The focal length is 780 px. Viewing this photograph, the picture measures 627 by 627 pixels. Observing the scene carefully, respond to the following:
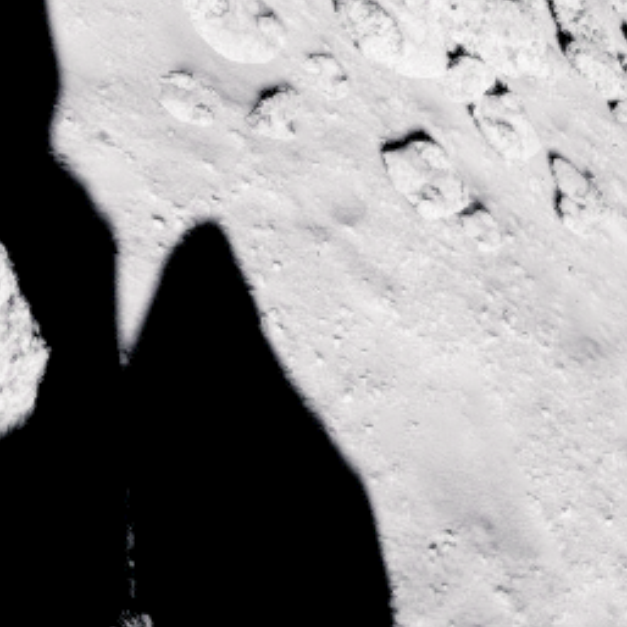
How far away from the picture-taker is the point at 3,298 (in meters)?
2.88

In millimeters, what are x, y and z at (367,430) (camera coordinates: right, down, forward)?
(449, 848, 6058)

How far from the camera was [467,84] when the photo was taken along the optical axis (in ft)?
27.4

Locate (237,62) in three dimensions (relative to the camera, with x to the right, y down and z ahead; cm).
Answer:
(-63, -224, 689)

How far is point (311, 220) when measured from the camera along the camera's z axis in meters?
6.60

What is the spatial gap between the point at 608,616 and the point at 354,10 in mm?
6132

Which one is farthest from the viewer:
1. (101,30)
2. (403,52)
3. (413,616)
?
(403,52)

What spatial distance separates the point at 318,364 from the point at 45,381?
234 cm

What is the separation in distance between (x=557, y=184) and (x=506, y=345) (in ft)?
8.85

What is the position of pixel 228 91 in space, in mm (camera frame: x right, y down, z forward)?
(-690, -1915, 6679)

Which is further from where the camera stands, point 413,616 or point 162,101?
point 162,101

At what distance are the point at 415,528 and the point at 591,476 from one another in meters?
2.27

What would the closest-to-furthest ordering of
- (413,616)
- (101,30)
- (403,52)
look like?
(413,616) < (101,30) < (403,52)

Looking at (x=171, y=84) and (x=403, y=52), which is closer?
(x=171, y=84)

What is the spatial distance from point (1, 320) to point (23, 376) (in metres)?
0.28

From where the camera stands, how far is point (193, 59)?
6.61 meters

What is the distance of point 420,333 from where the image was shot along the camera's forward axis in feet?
22.2

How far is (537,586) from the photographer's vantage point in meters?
6.33

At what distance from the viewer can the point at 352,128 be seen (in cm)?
736

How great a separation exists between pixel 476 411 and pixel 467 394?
0.17 m

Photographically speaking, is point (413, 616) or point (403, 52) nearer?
point (413, 616)

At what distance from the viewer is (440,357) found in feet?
22.3

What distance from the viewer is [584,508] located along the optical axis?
7.01 metres
